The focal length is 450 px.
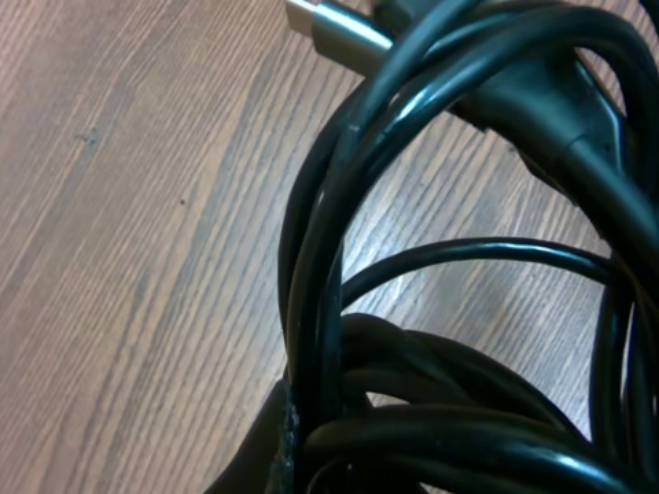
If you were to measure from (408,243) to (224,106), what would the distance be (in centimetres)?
16.0

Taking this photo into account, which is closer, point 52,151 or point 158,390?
point 158,390

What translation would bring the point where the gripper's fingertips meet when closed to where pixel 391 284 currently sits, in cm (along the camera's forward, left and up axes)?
(17.0, -3.8, 1.1)

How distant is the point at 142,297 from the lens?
0.297 meters

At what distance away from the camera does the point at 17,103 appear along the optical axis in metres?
0.349

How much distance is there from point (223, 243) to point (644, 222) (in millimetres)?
252

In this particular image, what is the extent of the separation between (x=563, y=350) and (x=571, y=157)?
8.10 inches

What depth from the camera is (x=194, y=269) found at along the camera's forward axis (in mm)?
293

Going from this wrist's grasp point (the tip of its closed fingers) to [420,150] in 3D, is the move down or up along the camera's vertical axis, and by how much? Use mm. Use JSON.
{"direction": "up", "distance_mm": 94}

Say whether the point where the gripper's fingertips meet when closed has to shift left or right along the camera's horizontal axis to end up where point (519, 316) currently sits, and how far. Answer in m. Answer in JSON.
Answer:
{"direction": "right", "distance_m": 0.108}

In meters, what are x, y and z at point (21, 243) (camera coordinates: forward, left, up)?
(0.324, 0.226, 0.003)

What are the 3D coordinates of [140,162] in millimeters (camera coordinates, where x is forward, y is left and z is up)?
(316, 134, 60)

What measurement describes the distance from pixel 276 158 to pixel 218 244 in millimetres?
68

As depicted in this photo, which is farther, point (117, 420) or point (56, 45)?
point (56, 45)

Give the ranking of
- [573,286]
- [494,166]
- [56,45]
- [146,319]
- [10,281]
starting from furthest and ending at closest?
[56,45] > [10,281] > [146,319] > [494,166] > [573,286]

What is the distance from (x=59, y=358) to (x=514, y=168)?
0.320 meters

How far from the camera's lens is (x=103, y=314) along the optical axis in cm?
30.0

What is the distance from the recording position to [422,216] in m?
0.270

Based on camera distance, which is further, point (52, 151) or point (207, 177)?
point (52, 151)

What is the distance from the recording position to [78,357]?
298mm

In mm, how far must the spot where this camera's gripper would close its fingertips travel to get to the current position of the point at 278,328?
183

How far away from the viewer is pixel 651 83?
83 millimetres

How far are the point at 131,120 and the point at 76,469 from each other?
0.241 m

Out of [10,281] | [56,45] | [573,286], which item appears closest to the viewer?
[573,286]

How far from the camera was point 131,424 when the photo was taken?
0.282 m

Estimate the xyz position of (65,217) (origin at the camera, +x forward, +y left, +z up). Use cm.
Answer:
(32.0, 19.1, 2.1)

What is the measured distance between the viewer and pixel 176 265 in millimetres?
296
